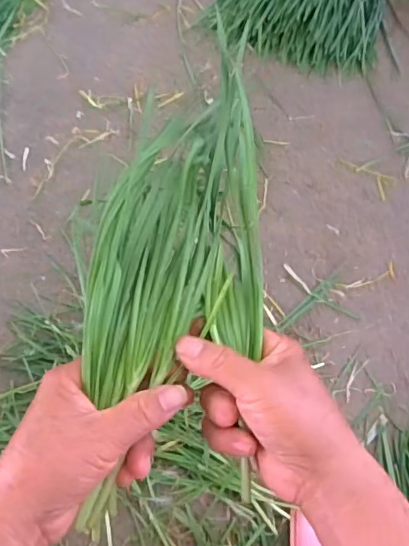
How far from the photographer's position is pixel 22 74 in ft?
3.27

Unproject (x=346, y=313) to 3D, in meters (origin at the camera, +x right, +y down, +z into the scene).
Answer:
(0.227, 0.064, 0.831)

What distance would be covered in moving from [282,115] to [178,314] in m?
0.79

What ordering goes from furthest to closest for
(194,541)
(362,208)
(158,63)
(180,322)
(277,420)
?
1. (158,63)
2. (362,208)
3. (194,541)
4. (180,322)
5. (277,420)

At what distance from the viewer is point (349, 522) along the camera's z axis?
0.27m

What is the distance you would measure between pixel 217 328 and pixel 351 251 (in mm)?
624

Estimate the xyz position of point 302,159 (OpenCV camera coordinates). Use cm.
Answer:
(18.4, -21.3, 96.6)

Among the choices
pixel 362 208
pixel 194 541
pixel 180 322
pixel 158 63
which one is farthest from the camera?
pixel 158 63

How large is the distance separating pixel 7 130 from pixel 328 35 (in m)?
0.68

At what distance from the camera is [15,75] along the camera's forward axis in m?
0.99

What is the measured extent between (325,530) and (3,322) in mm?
626

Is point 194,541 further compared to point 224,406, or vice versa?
point 194,541

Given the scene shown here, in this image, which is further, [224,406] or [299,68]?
[299,68]

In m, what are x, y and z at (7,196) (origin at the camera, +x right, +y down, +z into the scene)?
(-0.347, -0.134, 0.875)

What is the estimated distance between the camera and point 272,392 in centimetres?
28.1

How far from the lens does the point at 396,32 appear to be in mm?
1120

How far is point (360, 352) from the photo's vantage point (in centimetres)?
80.8

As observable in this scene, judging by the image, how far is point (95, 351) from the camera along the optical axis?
0.955 ft

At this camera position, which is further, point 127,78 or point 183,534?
point 127,78

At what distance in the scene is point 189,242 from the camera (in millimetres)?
327

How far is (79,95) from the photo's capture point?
38.93 inches

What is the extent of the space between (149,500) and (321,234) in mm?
511

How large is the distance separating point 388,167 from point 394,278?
22.6 cm
